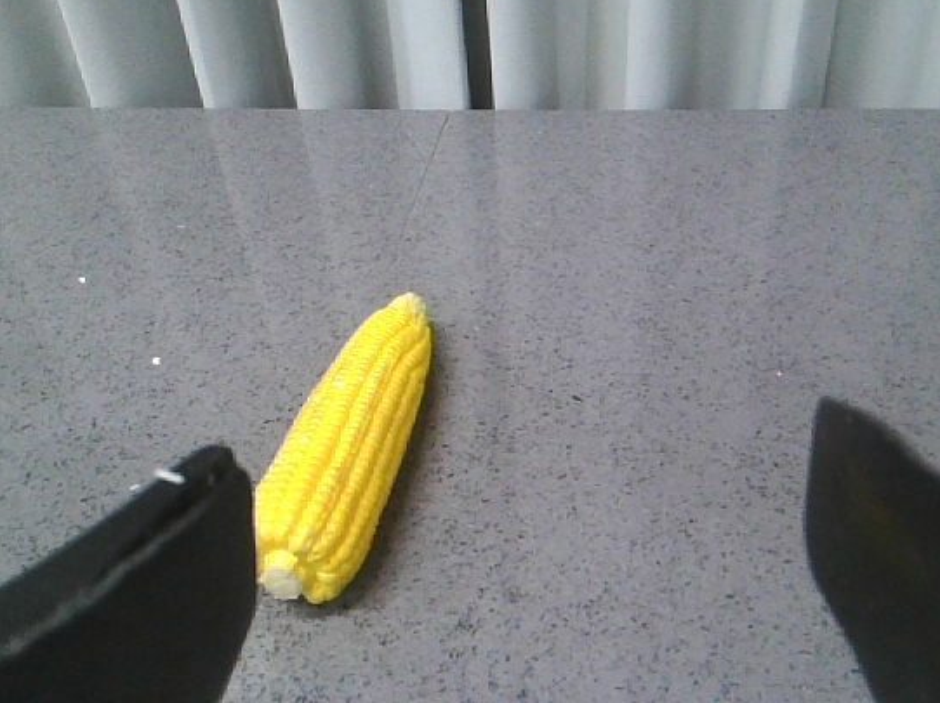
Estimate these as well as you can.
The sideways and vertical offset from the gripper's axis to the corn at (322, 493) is 8.0 centimeters left and 12.7 centimeters down.
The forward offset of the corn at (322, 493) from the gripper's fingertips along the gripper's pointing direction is 18.0 centimeters.
